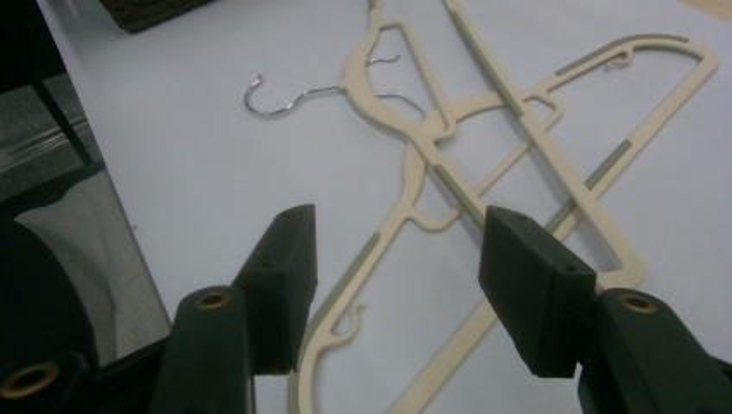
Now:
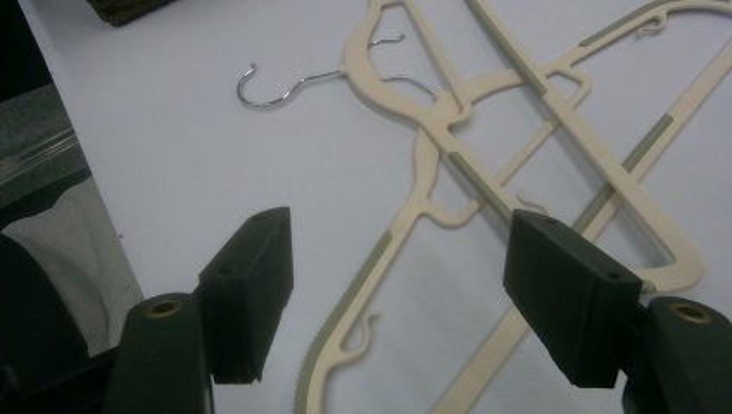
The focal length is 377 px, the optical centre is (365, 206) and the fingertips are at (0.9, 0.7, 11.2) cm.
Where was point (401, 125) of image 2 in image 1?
[392, 138]
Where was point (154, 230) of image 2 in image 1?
[166, 224]
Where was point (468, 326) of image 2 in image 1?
[443, 318]
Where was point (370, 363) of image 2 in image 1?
[356, 346]
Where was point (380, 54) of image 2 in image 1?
[377, 72]
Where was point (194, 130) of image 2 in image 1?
[203, 133]
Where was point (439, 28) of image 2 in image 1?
[431, 51]
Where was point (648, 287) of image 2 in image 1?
[597, 287]
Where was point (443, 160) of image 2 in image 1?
[429, 171]
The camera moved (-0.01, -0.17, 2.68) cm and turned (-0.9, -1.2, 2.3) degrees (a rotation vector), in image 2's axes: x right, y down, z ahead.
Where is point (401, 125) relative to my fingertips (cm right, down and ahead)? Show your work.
Same point in image 1: (392, 138)
Lens distortion: small
Corrected for the turn = (392, 138) rotated by (0.9, 1.2, -2.3) degrees = (397, 131)
Parallax in y = 131 - 125 = 6 px, too small to triangulate
Depth by eye ≈ 25.2 cm
Right of the camera = (x - centre x) · depth / focal length = (401 - 365) · 25.2 / 377 = 2.4 cm
Down from the camera = (y - centre y) · depth / focal length = (125 - 206) · 25.2 / 377 = -5.4 cm
From the fingertips = (right, down, depth) - fingertips = (2.4, -5.4, 25.2) - (0.9, 0.7, 11.2) = (1.5, -6.1, 14.0) cm
If I closed now, would that point be between the fingertips? no
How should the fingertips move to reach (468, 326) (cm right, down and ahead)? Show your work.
Same point in image 1: (443, 318)
Lens distortion: small, but the shift is too small to rely on once the turn is undone
Depth by eye ≈ 18.1 cm
Right of the camera = (x - centre x) · depth / focal length = (468 - 365) · 18.1 / 377 = 4.9 cm
Down from the camera = (y - centre y) · depth / focal length = (326 - 206) · 18.1 / 377 = 5.8 cm
From the fingertips = (right, down, depth) - fingertips = (4.9, 5.8, 18.1) - (0.9, 0.7, 11.2) = (4.0, 5.1, 6.9) cm
If I closed now, would that point be between the fingertips? no
